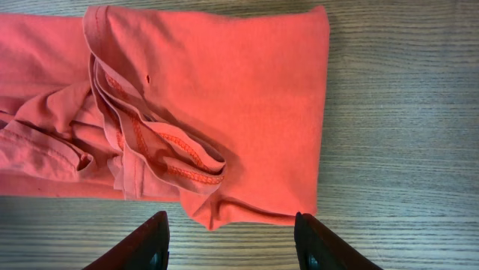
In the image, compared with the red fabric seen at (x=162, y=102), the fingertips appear lower.
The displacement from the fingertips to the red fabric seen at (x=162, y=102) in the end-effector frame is 55 millimeters left, 19 millimeters up and 99 millimeters forward.
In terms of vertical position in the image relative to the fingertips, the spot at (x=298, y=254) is further down.
